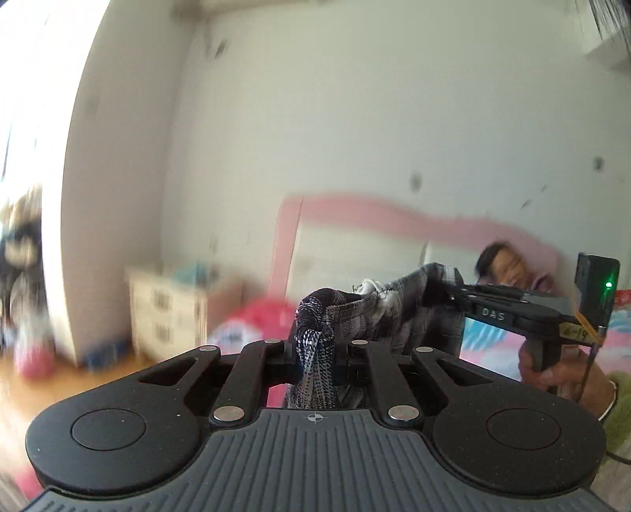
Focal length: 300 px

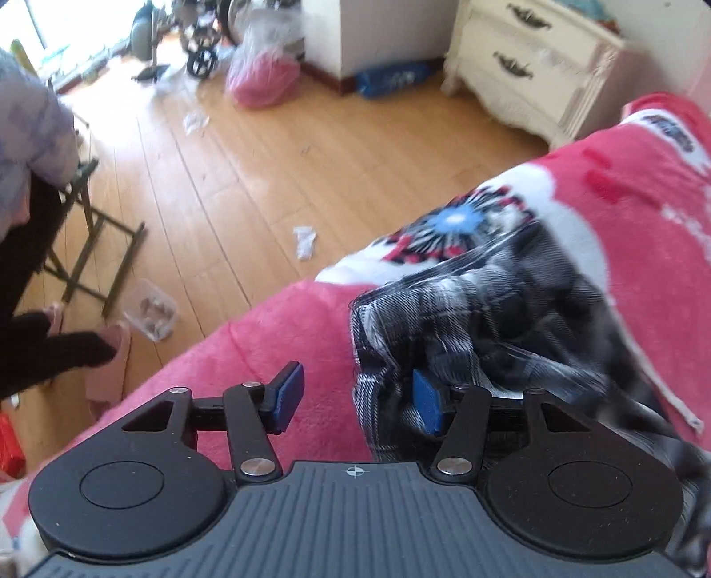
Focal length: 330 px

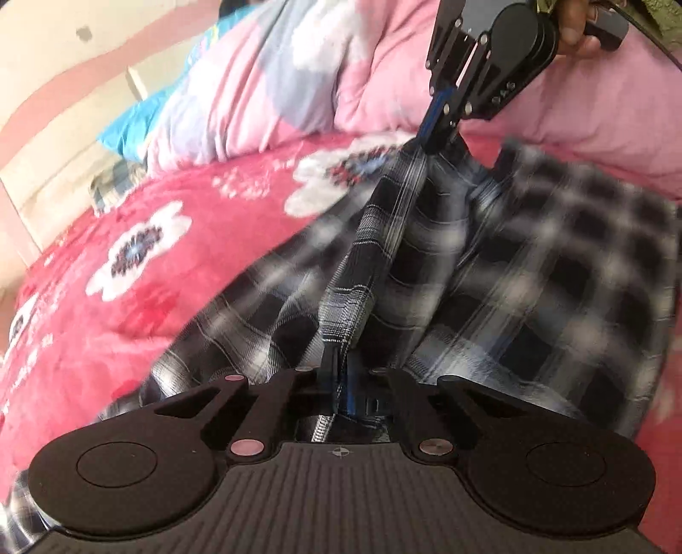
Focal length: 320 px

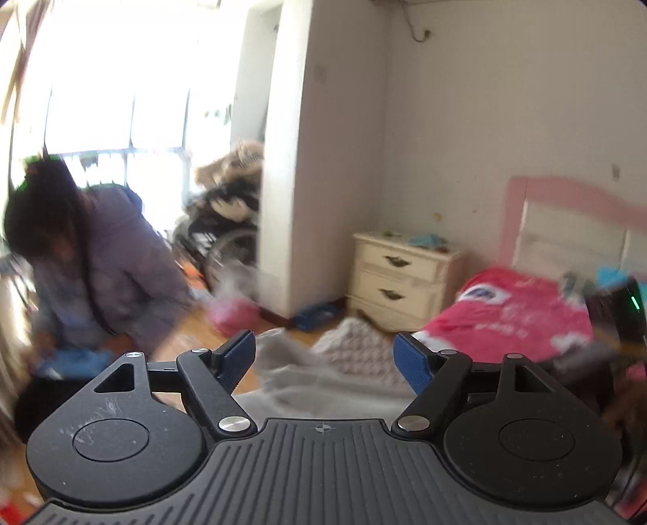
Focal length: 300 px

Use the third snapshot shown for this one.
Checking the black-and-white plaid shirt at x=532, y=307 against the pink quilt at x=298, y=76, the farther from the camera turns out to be the pink quilt.
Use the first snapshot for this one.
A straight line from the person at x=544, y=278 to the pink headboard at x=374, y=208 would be 0.8 metres long.
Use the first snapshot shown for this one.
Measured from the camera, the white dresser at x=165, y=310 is 1.3 metres away.
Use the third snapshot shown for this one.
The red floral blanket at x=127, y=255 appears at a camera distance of 0.5 metres.
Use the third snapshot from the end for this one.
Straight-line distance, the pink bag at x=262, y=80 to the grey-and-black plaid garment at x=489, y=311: 1.1 metres.
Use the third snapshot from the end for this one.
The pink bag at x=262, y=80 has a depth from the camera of 0.9 metres.
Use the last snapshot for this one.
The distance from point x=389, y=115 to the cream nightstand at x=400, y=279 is 1.1 metres.
